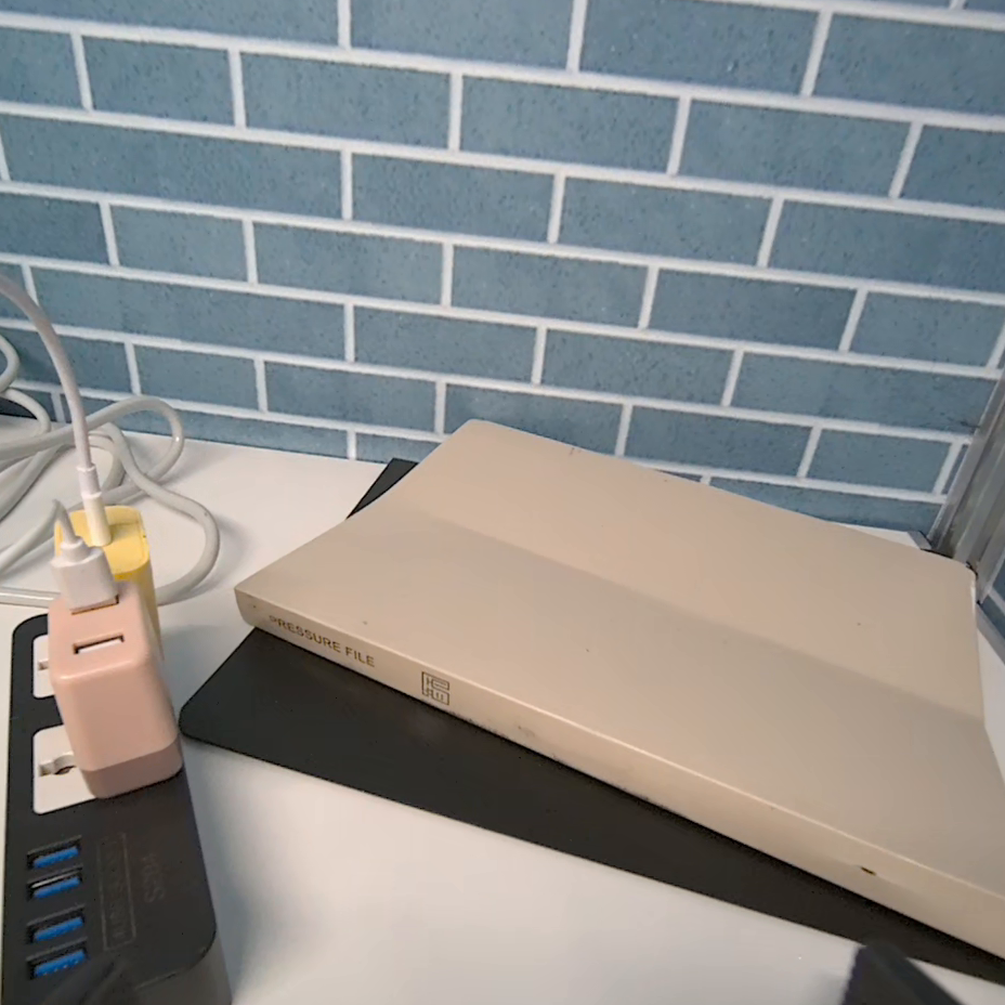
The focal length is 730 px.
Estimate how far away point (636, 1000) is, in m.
0.214
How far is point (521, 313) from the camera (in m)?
0.469
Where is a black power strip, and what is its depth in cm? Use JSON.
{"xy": [106, 887], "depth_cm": 19.5}
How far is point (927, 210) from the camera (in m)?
0.415
